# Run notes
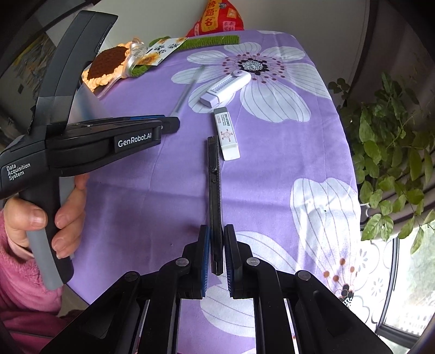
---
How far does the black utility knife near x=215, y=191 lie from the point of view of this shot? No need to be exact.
142 mm
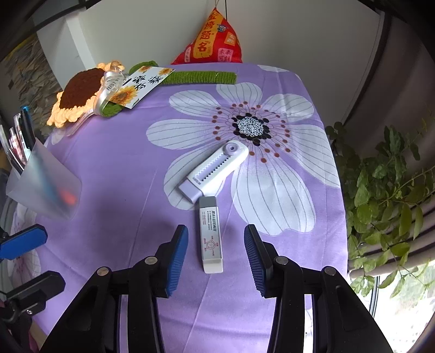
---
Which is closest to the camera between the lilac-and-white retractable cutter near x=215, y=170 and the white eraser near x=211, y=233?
The white eraser
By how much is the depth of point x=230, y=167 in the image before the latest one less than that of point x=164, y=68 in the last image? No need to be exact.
83 mm
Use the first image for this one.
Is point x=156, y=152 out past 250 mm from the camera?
No
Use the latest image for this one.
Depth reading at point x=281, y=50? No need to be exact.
379 mm
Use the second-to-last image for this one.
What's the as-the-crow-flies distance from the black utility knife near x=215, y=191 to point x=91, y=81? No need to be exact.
402 mm
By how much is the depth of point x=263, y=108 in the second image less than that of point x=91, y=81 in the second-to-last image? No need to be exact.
41 mm
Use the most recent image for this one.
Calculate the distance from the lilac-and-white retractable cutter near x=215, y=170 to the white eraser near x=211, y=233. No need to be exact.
57 mm
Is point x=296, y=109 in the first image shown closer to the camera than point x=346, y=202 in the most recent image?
Yes
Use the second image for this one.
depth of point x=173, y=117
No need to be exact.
215 mm
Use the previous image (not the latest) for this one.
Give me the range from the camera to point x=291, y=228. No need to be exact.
123 mm
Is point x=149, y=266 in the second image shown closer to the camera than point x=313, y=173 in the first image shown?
Yes
